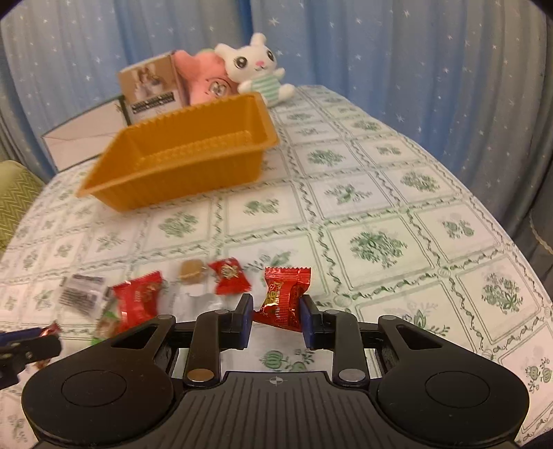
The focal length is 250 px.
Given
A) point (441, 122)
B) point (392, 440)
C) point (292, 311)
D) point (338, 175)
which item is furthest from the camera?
point (441, 122)

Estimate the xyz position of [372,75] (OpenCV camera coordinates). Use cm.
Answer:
(30.6, -51.7, 65.8)

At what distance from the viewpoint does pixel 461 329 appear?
155 millimetres

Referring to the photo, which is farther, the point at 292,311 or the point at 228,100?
the point at 228,100

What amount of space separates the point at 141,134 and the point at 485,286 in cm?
54.1

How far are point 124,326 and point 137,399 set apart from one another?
0.518 feet

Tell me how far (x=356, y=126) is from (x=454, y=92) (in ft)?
2.028

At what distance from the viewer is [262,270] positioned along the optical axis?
225 millimetres

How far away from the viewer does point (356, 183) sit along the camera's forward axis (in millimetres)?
296

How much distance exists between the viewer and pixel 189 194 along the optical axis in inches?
12.52

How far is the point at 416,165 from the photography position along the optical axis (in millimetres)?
312

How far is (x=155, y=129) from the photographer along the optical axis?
0.397m

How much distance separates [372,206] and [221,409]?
0.850 ft

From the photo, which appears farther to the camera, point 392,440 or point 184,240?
point 184,240

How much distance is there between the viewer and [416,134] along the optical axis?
0.737 metres

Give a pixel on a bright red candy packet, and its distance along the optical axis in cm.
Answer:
(283,296), 13.9 cm

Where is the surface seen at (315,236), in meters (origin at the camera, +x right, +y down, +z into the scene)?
(0.038, -0.002, 0.245)

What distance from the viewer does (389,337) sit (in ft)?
0.239
